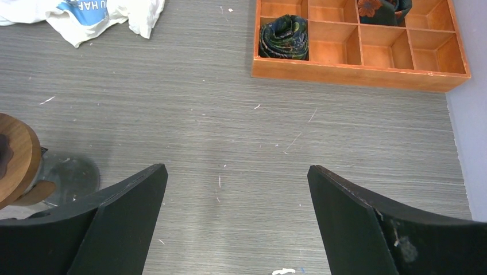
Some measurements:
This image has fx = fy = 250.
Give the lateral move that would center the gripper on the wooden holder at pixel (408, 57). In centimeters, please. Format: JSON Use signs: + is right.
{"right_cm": 28.1}

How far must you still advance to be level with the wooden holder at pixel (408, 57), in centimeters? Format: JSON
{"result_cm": 28.3}

